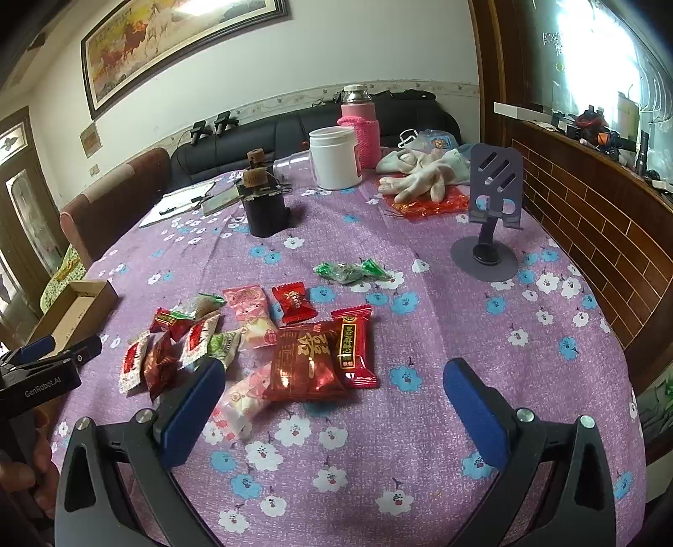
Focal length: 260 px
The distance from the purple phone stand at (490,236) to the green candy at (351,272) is 16.5cm.
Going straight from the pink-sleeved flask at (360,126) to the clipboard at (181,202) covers 47.8cm.
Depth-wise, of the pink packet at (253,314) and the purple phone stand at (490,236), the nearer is the pink packet.
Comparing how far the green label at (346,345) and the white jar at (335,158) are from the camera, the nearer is the green label.
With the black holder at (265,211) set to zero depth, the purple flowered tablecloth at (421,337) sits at -13.0cm.
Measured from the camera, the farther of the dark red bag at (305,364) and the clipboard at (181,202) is the clipboard.
